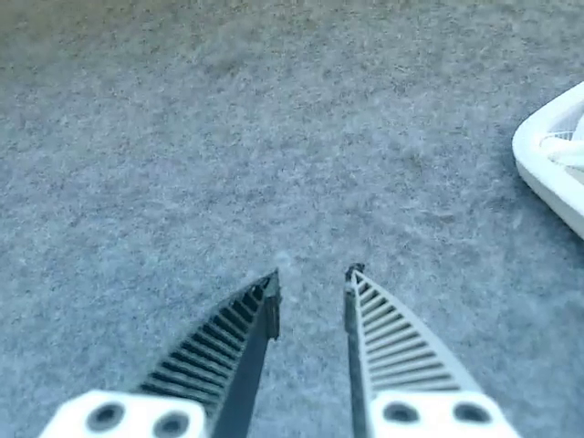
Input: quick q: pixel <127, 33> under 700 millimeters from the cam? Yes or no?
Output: Yes.
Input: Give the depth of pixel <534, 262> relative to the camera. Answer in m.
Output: Maybe 0.189 meters.
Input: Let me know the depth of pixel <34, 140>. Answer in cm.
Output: About 29.5 centimeters from the camera.
